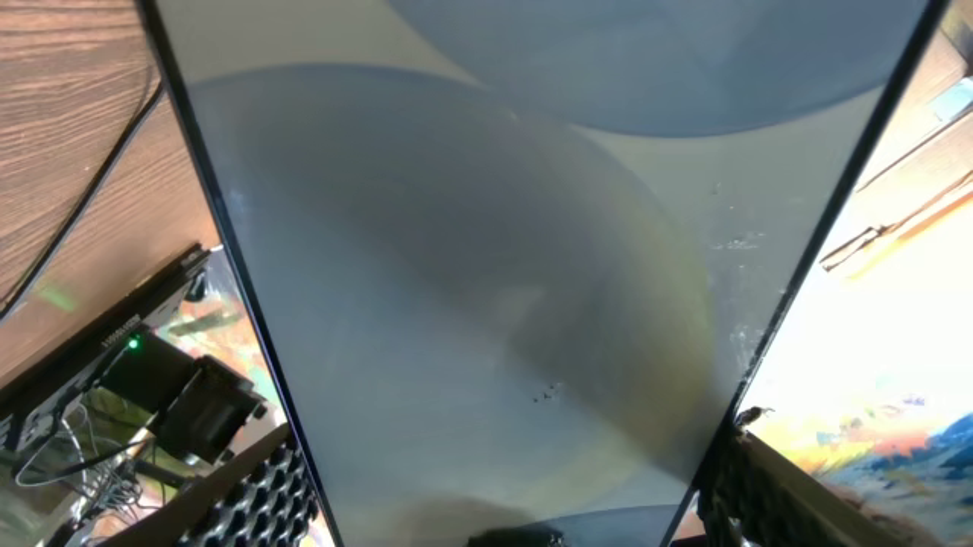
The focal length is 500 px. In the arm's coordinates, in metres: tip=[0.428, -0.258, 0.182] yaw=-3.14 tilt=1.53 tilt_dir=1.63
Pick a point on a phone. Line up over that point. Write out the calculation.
Phone: pixel (528, 184)
Going straight down, the gripper lands at: (482, 449)
Offset right in the picture ≈ 0.045 m
Offset up in the picture ≈ 0.010 m
Picture right, in the arm's axes = (cos(yaw), sin(yaw)) = (cos(-3.14), sin(-3.14)) = (-1.000, -0.002)
Picture up, in the arm's axes = (-sin(yaw), cos(yaw)) = (0.002, -1.000)
Move = offset right · picture right + offset up · picture up = 0.045 · (-1.000, -0.002) + 0.010 · (0.002, -1.000) = (-0.045, -0.010) m
New position = tip + move = (0.428, -0.258) + (-0.045, -0.010) = (0.383, -0.268) m
Distance to move = √((-0.045)² + (-0.010)²) = 0.046 m
Already lined up (within 0.02 m)? 0.046 ≥ 0.02, so no
